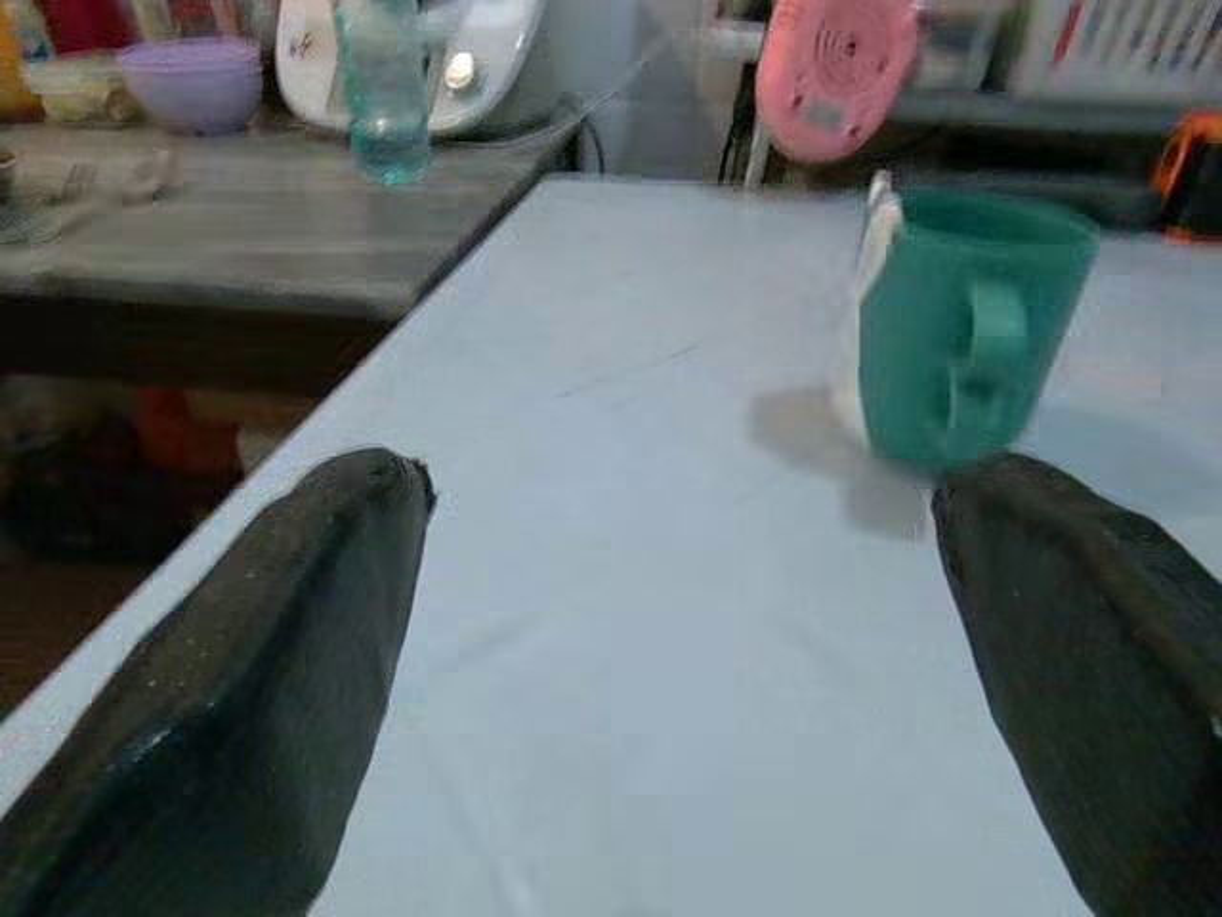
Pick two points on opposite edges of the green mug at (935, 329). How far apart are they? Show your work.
Physical size ≈ 7.0 cm
Opposite edges: (855, 315), (1058, 351)
Size in pixels = √((1058 - 855)² + (351 - 315)²) = 206 px
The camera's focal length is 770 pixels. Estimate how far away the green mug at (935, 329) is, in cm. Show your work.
Depth = focal length × physical size / size in pixels = 770 × 7.0 / 206 = 26.2 cm
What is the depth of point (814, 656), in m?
0.227
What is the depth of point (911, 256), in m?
0.261
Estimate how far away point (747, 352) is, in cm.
40.7
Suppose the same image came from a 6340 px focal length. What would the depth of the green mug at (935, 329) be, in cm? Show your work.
Depth = focal length × physical size / size in pixels = 6340 × 7.0 / 206 = 215.4 cm
